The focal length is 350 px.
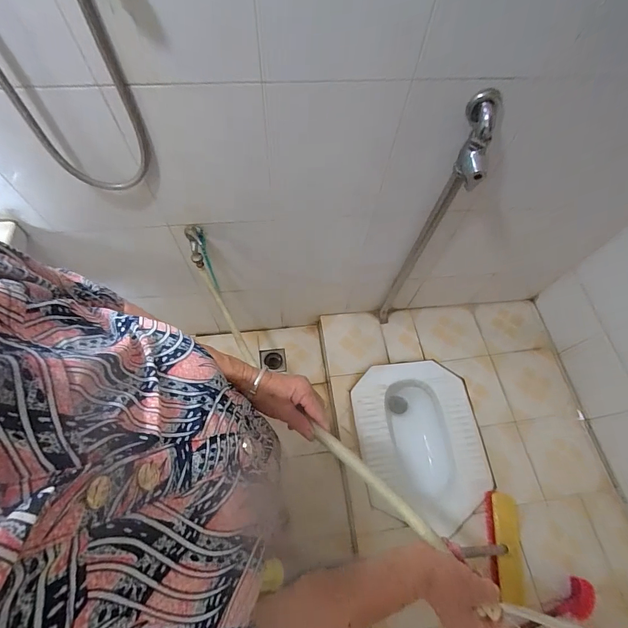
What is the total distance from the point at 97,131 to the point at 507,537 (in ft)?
4.880

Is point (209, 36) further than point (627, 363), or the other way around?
point (627, 363)

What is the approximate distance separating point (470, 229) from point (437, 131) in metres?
0.426

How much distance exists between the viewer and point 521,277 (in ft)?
4.416

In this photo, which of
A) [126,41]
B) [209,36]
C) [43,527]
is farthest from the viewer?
[209,36]

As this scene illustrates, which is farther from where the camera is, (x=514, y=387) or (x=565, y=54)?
(x=514, y=387)

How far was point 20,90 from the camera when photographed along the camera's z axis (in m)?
0.499

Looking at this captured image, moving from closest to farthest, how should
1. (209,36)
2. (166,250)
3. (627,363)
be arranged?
(209,36), (166,250), (627,363)

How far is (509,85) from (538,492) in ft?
4.234

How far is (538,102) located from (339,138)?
0.433 m

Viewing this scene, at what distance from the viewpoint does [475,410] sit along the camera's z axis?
1.350m

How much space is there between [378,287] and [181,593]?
3.968ft

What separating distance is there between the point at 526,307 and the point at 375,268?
80.8cm

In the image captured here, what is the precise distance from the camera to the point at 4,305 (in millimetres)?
174

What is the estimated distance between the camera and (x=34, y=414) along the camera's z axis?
154 millimetres

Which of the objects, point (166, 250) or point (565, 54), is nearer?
point (565, 54)

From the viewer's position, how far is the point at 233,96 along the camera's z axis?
0.616 metres

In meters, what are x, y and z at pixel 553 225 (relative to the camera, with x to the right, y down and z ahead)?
(0.759, -0.280, 1.125)

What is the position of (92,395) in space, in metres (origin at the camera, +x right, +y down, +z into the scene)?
(-0.116, 0.042, 0.183)

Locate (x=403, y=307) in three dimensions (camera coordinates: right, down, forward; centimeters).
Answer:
(38.3, -2.6, 150.9)

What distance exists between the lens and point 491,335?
1.499m

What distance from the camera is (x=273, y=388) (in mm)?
469

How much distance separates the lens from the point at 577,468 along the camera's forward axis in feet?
4.156
